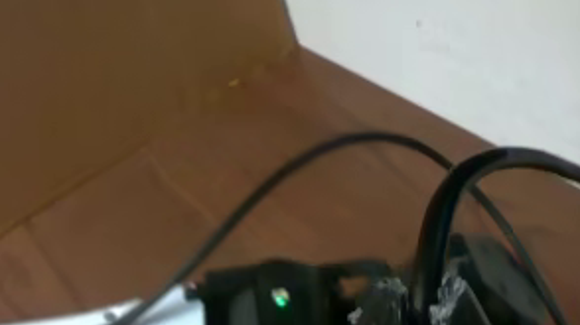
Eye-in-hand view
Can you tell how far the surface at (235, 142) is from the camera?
Close to 42.5 inches.

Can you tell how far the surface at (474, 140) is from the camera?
Close to 36.2 inches.

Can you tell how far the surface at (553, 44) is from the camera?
Close to 27.0 inches.

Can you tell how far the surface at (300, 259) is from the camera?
Close to 34.1 inches.

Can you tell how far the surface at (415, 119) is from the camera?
Close to 39.0 inches.

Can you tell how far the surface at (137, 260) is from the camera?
Close to 37.6 inches.

